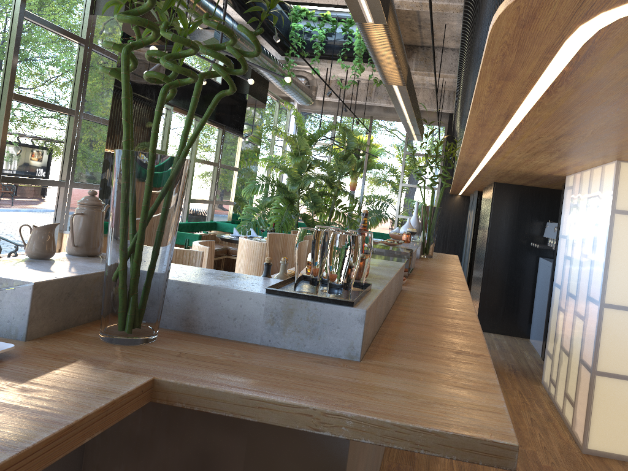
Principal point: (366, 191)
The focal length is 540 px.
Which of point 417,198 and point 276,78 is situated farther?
point 417,198

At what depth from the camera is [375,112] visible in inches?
552

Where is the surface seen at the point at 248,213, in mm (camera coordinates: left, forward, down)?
(2148, 9926, 397)

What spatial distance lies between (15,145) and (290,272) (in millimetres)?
4043

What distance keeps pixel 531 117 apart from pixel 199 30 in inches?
221

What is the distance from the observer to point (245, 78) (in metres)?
5.73

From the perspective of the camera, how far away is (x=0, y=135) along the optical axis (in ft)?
17.1

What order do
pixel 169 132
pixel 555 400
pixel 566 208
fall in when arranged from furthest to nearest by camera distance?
pixel 169 132, pixel 566 208, pixel 555 400

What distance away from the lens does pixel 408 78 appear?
12.0ft

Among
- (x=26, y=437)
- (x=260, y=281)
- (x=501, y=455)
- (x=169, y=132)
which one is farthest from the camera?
(x=169, y=132)

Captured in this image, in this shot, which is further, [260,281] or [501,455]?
[260,281]

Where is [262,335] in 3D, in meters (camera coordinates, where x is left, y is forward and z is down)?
(0.31, 1.63, 0.43)

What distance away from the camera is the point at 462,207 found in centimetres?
1347

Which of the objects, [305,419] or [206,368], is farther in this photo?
[206,368]

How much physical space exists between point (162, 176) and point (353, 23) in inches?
342

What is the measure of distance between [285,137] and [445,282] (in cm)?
718

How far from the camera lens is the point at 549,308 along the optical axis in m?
6.19

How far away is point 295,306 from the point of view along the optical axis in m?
1.62

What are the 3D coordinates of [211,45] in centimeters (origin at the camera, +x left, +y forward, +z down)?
(47, 165, -45)

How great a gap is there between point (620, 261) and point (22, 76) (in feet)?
18.7

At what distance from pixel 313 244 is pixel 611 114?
4.94ft

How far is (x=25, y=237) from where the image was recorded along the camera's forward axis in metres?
5.74

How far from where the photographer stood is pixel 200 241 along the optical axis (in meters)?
3.66
